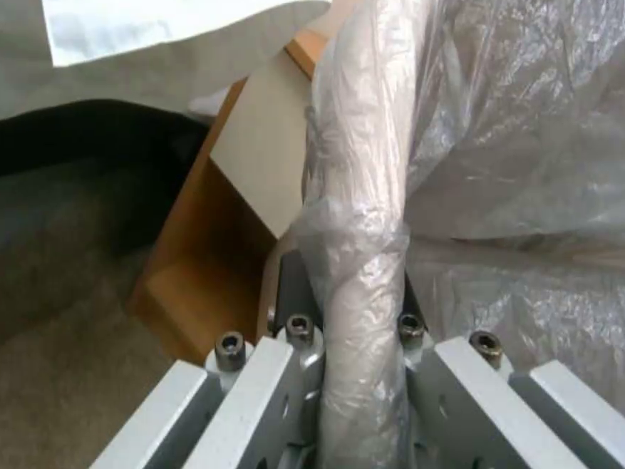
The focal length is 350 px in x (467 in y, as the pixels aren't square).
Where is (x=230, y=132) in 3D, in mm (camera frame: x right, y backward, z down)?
(-106, -445, -98)

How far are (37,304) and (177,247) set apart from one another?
0.200m

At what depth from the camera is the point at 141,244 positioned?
0.647 m

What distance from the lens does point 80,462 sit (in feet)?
1.376

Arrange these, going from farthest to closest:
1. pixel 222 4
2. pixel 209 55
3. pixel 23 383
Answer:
pixel 23 383, pixel 209 55, pixel 222 4

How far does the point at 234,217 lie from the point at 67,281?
0.326 metres

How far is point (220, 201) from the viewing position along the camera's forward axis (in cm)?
60.9

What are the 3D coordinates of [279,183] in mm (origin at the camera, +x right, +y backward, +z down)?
(-42, -440, -48)

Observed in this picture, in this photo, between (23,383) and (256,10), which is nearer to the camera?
(256,10)

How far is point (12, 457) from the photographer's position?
0.378 m

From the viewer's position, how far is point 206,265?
2.194 feet

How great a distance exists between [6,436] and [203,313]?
277 mm

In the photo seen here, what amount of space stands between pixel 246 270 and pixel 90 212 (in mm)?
306

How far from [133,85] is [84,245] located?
382 mm

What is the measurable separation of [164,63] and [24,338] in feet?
1.210

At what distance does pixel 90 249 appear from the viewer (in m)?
0.572

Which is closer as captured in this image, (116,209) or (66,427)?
(66,427)

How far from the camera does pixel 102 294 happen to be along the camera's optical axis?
0.545 m

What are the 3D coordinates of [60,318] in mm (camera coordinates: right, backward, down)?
(-363, -484, 92)

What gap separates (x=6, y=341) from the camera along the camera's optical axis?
42.5cm

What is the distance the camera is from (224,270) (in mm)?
698

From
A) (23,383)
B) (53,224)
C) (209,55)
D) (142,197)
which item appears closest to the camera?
(209,55)

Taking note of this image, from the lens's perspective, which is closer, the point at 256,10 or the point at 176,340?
the point at 256,10
